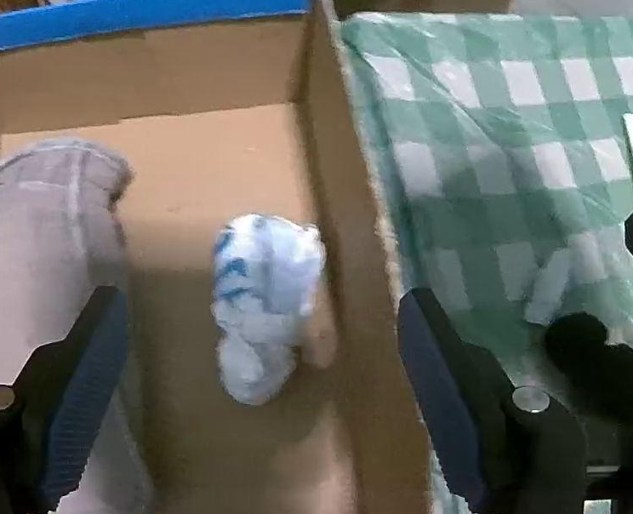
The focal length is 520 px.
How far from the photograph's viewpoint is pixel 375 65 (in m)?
0.328

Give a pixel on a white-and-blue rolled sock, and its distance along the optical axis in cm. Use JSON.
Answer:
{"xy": [265, 301], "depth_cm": 24.9}

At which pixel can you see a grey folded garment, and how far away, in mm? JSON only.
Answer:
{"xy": [43, 250], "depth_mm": 235}

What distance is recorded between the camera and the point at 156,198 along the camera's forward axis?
1.000ft

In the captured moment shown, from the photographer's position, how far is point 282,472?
26.2 centimetres

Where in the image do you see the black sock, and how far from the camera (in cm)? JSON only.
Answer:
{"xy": [596, 361], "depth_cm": 26.9}

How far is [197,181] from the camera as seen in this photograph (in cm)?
31.0

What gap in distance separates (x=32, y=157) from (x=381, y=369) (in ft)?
0.656

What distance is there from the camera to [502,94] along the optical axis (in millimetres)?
349

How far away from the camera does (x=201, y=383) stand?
0.274m

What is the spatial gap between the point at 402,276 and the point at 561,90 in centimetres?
20.8

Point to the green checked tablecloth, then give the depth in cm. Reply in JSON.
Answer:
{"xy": [503, 139], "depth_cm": 33.8}

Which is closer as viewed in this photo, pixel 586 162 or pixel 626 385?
pixel 626 385

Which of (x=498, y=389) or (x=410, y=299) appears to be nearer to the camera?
(x=498, y=389)

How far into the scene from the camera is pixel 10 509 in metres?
0.055

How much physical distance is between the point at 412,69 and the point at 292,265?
17.2 centimetres

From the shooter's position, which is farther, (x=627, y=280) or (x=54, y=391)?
(x=627, y=280)

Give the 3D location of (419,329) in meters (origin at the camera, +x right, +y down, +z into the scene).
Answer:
(0.022, 0.016, 0.109)

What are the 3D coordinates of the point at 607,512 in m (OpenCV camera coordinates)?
(0.178, 0.164, 0.256)

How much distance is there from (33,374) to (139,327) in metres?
0.206

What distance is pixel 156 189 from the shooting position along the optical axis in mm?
307

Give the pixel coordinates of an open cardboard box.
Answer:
(341, 131)
